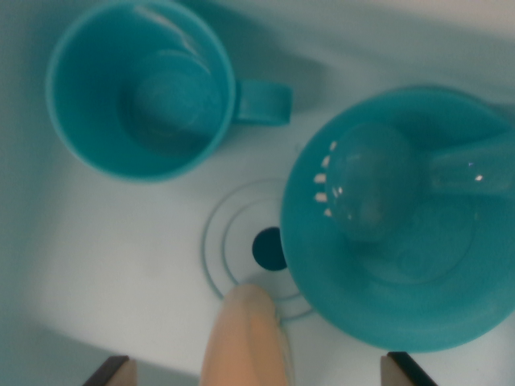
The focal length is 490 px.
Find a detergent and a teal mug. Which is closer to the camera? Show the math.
Detergent: pixel (245, 338), depth: about 15.5 cm
Teal mug: pixel (141, 88), depth: about 19.2 cm
Depths: 15.5 < 19.2
Closer: detergent
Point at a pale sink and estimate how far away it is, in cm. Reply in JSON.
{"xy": [121, 273], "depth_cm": 20.2}
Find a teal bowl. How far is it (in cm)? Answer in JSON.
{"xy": [402, 305], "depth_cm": 18.8}
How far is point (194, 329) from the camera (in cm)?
20.3
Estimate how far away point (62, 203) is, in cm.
19.6
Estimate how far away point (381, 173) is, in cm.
16.4
